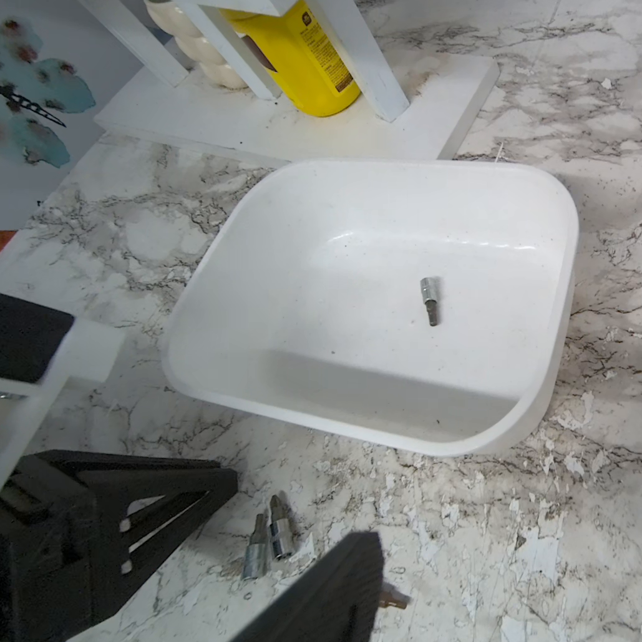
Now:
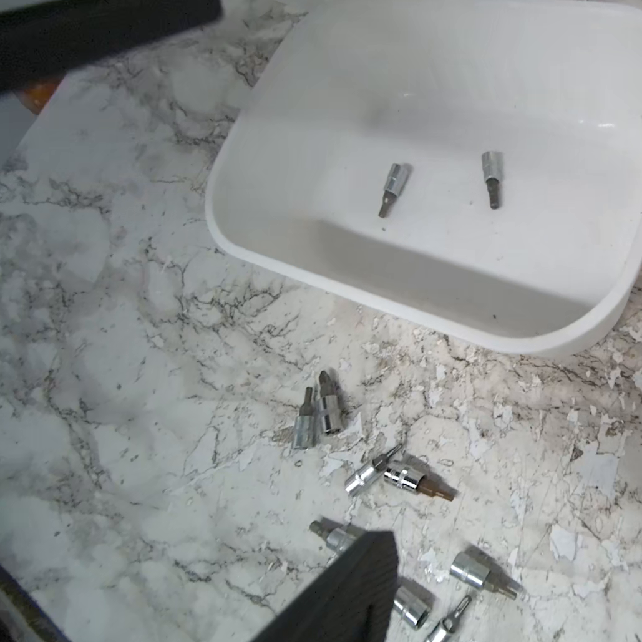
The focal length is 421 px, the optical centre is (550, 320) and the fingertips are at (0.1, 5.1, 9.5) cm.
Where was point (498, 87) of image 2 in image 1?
[431, 224]
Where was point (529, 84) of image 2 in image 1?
[456, 221]
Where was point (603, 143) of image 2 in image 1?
[524, 261]
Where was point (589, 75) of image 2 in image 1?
[503, 212]
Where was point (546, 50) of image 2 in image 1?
[466, 196]
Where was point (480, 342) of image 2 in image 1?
[422, 449]
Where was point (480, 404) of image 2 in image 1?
[428, 507]
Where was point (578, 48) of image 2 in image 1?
[492, 194]
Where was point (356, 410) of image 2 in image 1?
[308, 531]
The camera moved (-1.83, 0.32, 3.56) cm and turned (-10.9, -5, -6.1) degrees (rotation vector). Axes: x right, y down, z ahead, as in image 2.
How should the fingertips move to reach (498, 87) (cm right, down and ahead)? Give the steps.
Same point in image 1: (431, 224)
Lens distortion: small, but non-square pixels can throw off triangulation
Depth ≈ 26.3 cm
Right of the camera ≈ -3.3 cm
Down from the camera ≈ -13.6 cm
Offset = (right, down, depth) - fingertips = (-3.3, -13.6, 26.3) - (0.1, 5.1, 9.5) = (-3.4, -18.7, 16.8) cm
Between the fingers? no
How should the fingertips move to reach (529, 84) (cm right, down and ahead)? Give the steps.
Same point in image 1: (456, 221)
Lens distortion: small, but non-square pixels can throw off triangulation
Depth ≈ 25.1 cm
Right of the camera ≈ -1.3 cm
Down from the camera ≈ -13.2 cm
Offset = (right, down, depth) - fingertips = (-1.3, -13.2, 25.1) - (0.1, 5.1, 9.5) = (-1.4, -18.3, 15.6) cm
Between the fingers? no
